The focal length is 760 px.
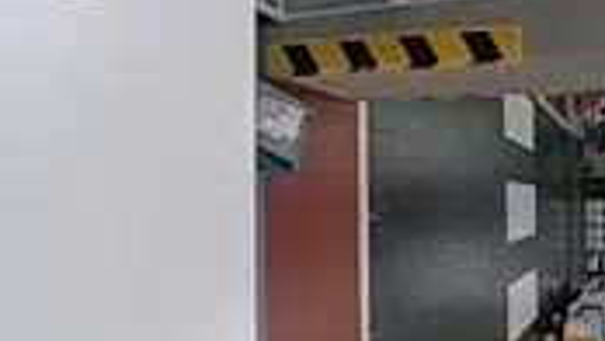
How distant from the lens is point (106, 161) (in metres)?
0.46

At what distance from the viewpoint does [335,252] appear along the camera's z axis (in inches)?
113.31

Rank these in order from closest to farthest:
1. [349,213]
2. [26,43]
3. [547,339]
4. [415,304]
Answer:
[26,43] < [349,213] < [415,304] < [547,339]

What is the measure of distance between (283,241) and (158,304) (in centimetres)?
199.6

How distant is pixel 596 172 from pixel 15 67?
10.20m

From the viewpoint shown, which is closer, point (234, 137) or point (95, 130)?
point (95, 130)

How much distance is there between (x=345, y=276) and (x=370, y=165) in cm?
57.1

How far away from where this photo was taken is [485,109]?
5773 millimetres

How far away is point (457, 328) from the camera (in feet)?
15.35

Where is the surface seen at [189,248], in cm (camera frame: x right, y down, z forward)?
(-7.6, 5.4, 53.4)

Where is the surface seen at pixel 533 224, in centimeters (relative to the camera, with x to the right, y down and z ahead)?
(255.3, 59.4, 805.5)

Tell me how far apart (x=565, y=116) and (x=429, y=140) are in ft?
21.67

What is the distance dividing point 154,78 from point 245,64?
0.378ft

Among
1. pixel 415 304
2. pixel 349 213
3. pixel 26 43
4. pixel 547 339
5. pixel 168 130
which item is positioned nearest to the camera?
pixel 26 43

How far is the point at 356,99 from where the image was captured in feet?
9.99

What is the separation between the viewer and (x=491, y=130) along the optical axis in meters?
5.96

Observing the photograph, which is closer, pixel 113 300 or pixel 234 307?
pixel 113 300

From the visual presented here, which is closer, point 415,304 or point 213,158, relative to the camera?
point 213,158

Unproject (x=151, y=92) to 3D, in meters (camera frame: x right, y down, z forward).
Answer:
(-0.096, -0.050, 0.503)

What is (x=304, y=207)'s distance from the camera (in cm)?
265.3

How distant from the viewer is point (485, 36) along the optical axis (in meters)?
2.11

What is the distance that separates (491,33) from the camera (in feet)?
6.89

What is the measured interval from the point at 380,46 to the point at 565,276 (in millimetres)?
8405
